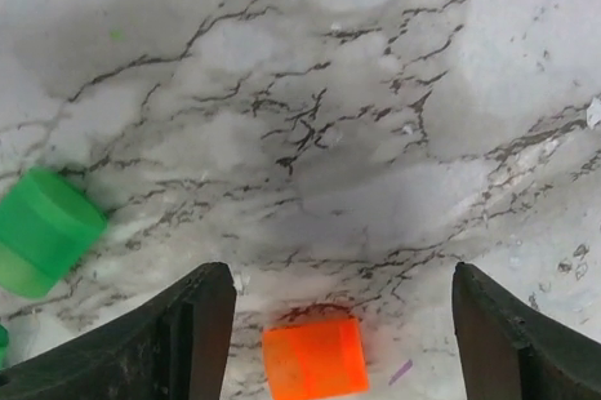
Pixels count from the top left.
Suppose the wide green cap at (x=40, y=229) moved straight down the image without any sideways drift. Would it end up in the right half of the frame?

no

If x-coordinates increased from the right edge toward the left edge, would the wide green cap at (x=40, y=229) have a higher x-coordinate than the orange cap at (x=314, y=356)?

yes

